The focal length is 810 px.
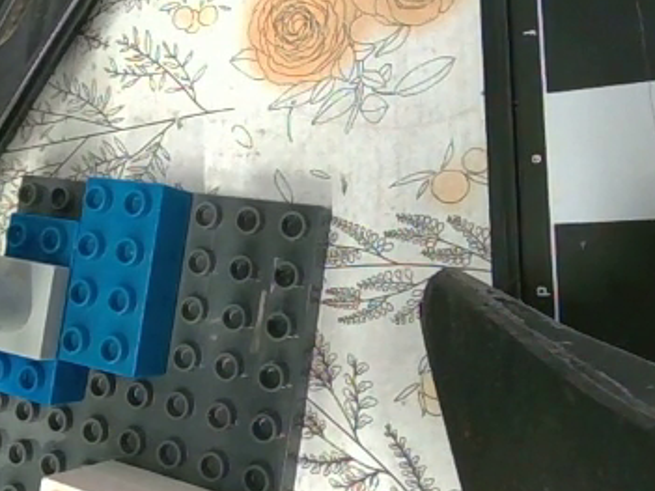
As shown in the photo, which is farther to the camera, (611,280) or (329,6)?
(329,6)

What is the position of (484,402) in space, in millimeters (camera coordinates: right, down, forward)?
(22, 23, 126)

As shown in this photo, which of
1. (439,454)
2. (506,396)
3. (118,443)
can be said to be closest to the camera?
(506,396)

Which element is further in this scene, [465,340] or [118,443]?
[118,443]

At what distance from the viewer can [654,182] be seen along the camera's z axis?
217 millimetres

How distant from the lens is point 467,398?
13.4 centimetres

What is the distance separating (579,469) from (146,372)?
0.189 metres

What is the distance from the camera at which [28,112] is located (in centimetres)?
31.7

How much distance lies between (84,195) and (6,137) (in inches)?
2.22

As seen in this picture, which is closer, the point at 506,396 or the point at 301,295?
the point at 506,396

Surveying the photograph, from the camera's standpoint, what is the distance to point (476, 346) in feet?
0.422

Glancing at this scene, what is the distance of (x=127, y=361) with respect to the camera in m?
0.259

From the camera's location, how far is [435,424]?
0.252m

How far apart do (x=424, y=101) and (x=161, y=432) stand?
139 millimetres

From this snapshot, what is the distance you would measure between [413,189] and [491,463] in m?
0.145

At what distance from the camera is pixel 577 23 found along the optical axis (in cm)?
22.6

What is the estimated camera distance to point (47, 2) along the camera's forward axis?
12.54 inches

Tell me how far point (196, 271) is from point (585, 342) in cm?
17.6

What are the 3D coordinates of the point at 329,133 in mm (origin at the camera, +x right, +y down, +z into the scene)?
(0, -37, 271)

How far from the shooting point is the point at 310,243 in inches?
10.28

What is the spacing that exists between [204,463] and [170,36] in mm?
154

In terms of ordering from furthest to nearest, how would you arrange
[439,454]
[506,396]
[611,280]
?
1. [439,454]
2. [611,280]
3. [506,396]

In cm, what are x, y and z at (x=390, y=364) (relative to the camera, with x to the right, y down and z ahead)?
(1.8, 3.6, 25.8)
